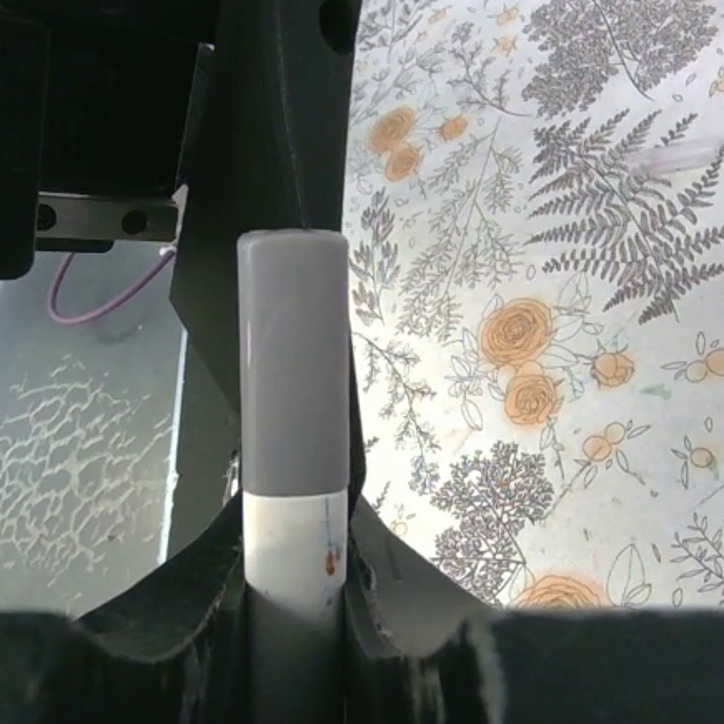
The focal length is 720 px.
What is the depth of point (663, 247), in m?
0.34
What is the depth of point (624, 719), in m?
0.03
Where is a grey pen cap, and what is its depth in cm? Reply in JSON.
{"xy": [293, 263], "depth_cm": 8.3}
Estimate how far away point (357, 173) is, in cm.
51.5
